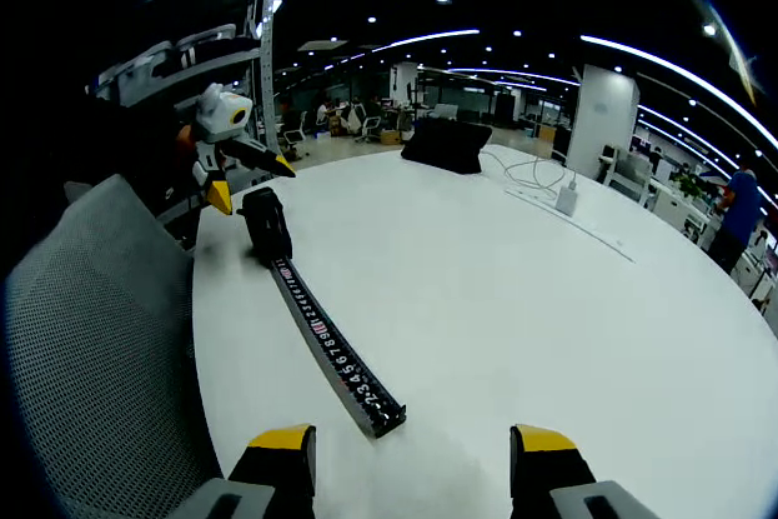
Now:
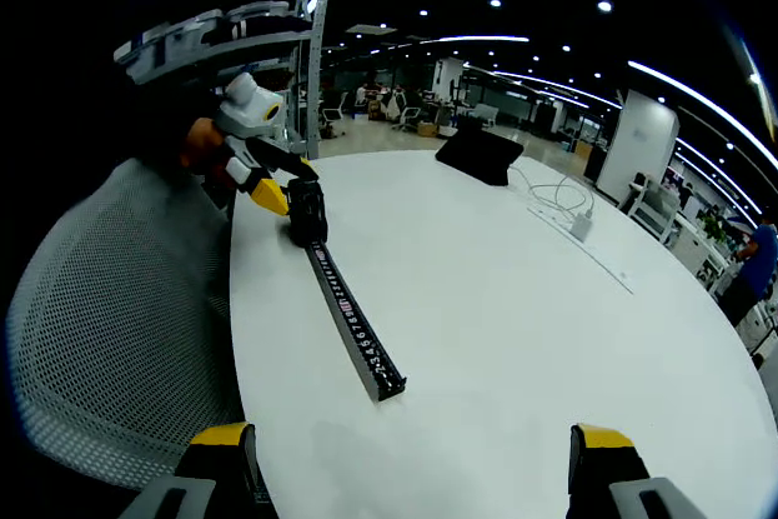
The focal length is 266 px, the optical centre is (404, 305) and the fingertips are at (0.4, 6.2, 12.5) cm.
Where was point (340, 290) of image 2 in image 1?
[311, 310]
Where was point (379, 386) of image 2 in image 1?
[373, 421]
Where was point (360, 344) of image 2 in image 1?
[341, 371]
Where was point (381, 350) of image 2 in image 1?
[369, 375]
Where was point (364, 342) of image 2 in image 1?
[346, 367]
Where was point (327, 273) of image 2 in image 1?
[295, 292]
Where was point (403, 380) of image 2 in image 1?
[403, 409]
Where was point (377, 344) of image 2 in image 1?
[363, 368]
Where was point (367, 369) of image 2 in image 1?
[355, 401]
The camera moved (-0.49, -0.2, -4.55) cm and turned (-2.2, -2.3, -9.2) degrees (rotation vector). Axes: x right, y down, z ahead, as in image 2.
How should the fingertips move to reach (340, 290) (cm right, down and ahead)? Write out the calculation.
In image 1: (311, 310)
Lens distortion: too large to triangulate
Estimated depth ~ 27.6 cm
Right of the camera ~ -6.8 cm
Down from the camera ~ -1.5 cm
From the fingertips = (right, down, depth) - fingertips = (-6.8, -1.5, 27.6) - (0.4, 6.2, 12.5) = (-7.2, -7.7, 15.1) cm
Between the fingers? no
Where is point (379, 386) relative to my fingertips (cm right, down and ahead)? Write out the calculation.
In image 1: (373, 421)
Lens distortion: too large to triangulate
Estimated depth ~ 20.3 cm
Right of the camera ~ -2.0 cm
Down from the camera ~ 6.5 cm
From the fingertips = (right, down, depth) - fingertips = (-2.0, 6.5, 20.3) - (0.4, 6.2, 12.5) = (-2.4, 0.3, 7.8) cm
Between the fingers? no
